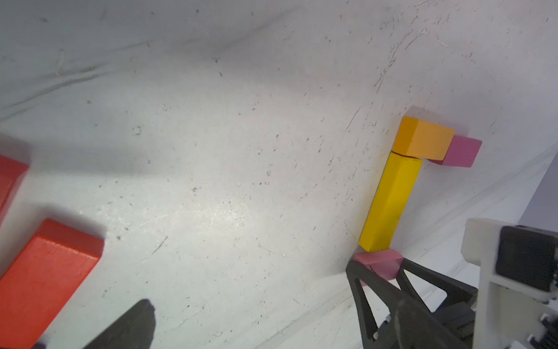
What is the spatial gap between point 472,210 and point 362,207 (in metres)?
0.23

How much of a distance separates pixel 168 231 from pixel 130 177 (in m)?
0.04

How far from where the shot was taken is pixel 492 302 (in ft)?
0.54

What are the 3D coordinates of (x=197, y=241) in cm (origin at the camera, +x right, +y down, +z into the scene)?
(-5.4, 4.1, 16.1)

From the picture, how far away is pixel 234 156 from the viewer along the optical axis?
5.97 inches

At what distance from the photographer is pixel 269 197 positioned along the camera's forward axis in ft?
0.57

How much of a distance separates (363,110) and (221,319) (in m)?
0.19

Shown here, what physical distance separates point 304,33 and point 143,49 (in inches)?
3.45

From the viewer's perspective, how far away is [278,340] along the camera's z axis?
0.794ft

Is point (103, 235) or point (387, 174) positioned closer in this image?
point (103, 235)

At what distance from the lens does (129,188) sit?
0.429ft

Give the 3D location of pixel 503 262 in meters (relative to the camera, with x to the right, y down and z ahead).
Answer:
(0.144, 0.053, 0.156)

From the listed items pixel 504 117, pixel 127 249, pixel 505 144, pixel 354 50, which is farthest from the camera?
pixel 505 144

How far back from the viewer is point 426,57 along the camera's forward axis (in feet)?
0.65

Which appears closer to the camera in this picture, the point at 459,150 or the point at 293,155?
the point at 293,155

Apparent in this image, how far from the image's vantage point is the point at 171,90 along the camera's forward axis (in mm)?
124

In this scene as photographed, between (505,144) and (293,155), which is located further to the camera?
(505,144)

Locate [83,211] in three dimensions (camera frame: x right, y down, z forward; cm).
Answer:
(-10.1, 1.8, 12.5)

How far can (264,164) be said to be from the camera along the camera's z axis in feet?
0.54

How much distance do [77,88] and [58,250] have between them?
0.230 feet

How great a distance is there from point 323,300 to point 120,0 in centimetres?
27.0

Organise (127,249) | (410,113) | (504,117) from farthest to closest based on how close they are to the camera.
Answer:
(504,117) > (410,113) > (127,249)

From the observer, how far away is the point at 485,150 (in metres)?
0.30
